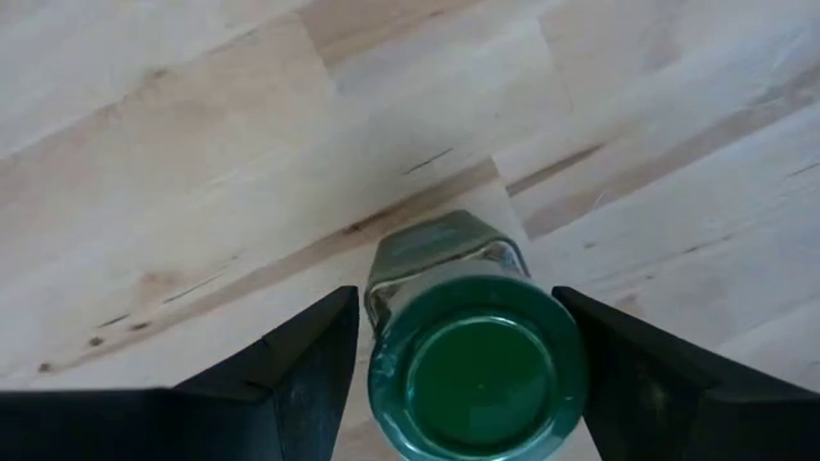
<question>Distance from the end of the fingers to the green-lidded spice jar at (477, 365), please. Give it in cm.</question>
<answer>2.8cm</answer>
